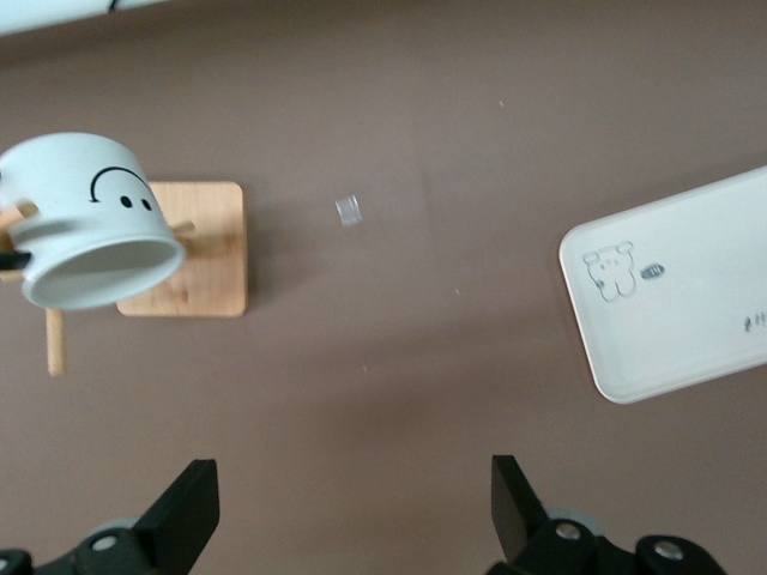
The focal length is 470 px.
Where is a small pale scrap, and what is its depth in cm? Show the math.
Location: (348, 206)
Opposite edges: (344, 197), (354, 224)
Size in the image = √((354 - 344)² + (224 - 197)²) = 29 px
Physical size ≈ 3.4 cm
Distance = focal length · physical size / size in the image = 470 · 3.4 / 29 = 55.1 cm
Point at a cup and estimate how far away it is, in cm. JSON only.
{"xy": [100, 244], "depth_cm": 30.1}
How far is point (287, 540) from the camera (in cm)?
59.3
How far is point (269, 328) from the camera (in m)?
0.57
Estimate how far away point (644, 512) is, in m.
0.57
